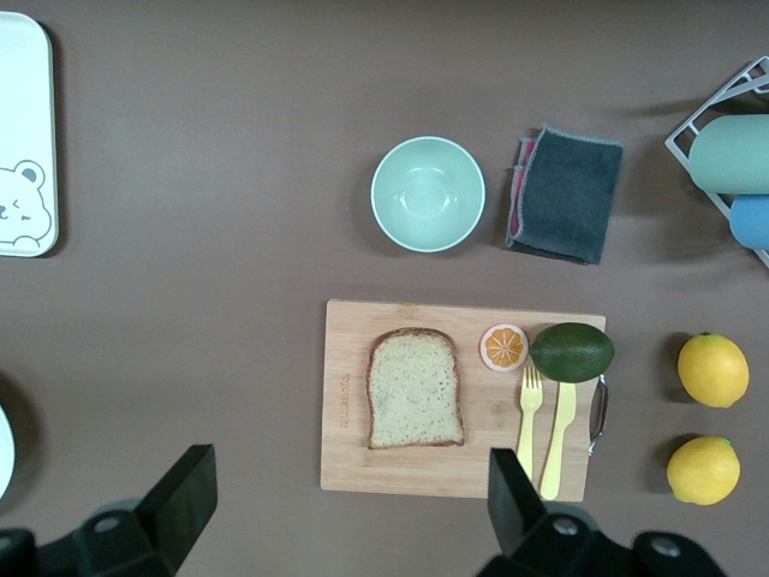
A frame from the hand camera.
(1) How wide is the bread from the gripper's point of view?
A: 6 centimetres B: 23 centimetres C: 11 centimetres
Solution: C
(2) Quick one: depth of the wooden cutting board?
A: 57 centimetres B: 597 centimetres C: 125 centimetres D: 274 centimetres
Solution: A
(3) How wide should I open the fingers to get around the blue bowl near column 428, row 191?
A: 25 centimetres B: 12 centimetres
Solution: B
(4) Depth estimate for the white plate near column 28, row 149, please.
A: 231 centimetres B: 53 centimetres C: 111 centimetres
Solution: B
